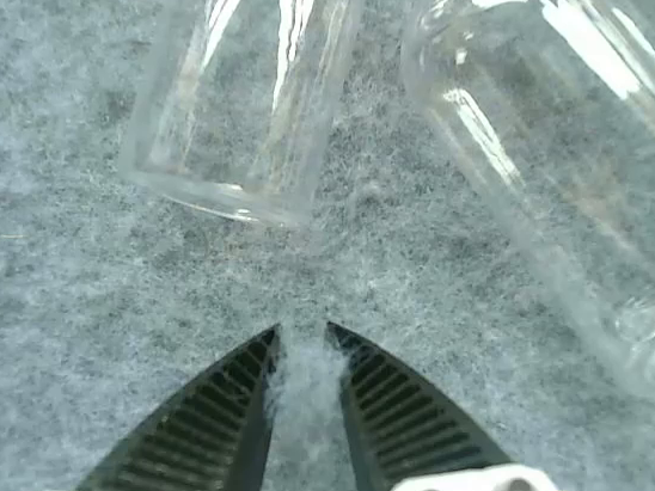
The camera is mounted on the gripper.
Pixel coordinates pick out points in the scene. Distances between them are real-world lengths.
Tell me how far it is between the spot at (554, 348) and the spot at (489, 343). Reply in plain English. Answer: The straight-line distance between the spot at (554, 348) and the spot at (489, 343) is 0.6 inches.
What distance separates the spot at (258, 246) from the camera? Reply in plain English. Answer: The distance from the camera to the spot at (258, 246) is 5.3 inches.
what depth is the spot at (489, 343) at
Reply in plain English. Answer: Seen from the camera, the spot at (489, 343) lies at a depth of 5.2 inches.
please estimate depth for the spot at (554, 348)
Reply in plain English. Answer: From the lens, the spot at (554, 348) is about 5.2 inches away.
